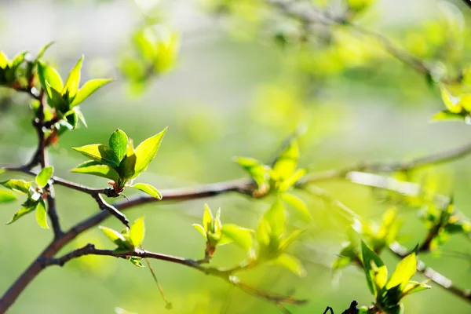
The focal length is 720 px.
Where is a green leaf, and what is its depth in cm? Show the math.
Pixel: (369, 266)
Opposite edges: (363, 242), (376, 295)
Size in pixels = sqrt((376 - 363)**2 + (295 - 242)**2) = 55 px
Actual size ~ 2.7 cm
Depth = focal length * actual size / size in pixels = 720 * 2.7 / 55 = 35.3 cm
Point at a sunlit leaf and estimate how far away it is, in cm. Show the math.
Pixel: (147, 151)
Opposite edges: (134, 174), (165, 128)
Size in pixels = sqrt((165 - 134)**2 + (174 - 128)**2) = 55 px
Actual size ~ 2.4 cm
Depth = focal length * actual size / size in pixels = 720 * 2.4 / 55 = 31.4 cm
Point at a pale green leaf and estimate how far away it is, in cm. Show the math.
Pixel: (96, 170)
Opposite edges: (70, 170), (118, 174)
Size in pixels = sqrt((118 - 70)**2 + (174 - 170)**2) = 48 px
Actual size ~ 2.1 cm
Depth = focal length * actual size / size in pixels = 720 * 2.1 / 48 = 31.5 cm
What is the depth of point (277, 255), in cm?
37.5
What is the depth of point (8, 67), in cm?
37.9
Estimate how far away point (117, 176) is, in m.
0.320
